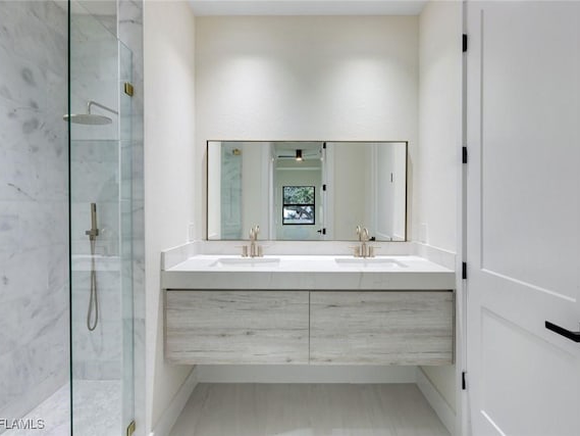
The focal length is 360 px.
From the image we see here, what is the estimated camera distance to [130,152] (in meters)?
1.67

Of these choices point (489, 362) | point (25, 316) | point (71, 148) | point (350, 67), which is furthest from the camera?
point (350, 67)

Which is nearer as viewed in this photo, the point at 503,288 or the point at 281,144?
the point at 503,288

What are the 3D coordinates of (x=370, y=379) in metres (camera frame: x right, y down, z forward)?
(0.57, 1.13, 2.53)

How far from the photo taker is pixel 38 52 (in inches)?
82.0

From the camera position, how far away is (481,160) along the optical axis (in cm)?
161

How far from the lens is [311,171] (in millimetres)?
2622

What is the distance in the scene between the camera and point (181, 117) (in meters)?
2.28

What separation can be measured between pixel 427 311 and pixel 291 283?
727mm

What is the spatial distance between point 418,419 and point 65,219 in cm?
236

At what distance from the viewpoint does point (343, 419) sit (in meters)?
2.08

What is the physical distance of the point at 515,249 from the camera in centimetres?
136

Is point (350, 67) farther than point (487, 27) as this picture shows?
Yes

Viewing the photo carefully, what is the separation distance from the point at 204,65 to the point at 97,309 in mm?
1814

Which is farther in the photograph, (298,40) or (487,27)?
(298,40)

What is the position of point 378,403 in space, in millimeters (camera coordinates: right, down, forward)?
(554, 1157, 2251)

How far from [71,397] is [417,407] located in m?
1.86

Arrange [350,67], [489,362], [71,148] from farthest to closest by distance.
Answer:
1. [350,67]
2. [489,362]
3. [71,148]

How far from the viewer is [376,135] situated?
2560mm

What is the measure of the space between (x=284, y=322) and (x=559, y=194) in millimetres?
1326

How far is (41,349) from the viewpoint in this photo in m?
2.12

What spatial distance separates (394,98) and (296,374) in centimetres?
205

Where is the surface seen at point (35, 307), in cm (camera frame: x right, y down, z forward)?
(-144, 51, 210)
